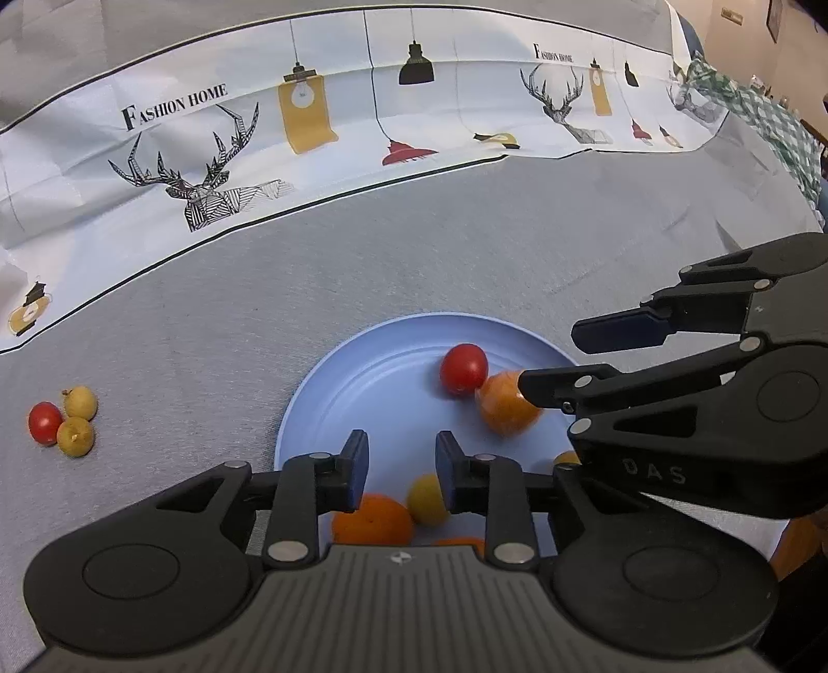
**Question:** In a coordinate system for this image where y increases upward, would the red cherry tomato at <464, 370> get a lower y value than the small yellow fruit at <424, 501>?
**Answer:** no

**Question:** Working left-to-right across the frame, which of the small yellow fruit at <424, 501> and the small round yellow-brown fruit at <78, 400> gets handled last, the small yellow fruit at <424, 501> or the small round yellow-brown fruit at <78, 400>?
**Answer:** the small yellow fruit

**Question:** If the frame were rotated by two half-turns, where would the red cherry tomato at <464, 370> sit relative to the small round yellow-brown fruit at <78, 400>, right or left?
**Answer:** right

